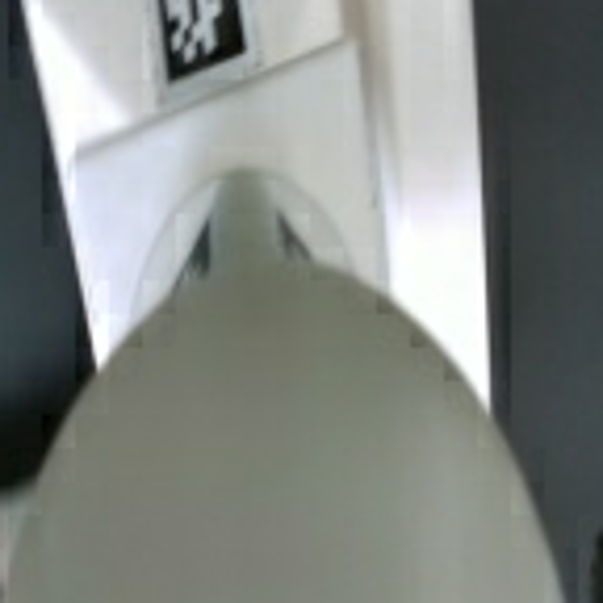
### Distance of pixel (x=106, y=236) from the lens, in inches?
4.9 in.

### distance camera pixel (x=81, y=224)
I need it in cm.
I'd say 12.2 cm.

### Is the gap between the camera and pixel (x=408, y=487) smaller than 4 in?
Yes

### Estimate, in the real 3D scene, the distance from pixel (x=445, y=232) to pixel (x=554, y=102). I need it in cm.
5.6 cm

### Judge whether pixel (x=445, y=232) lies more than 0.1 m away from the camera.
Yes

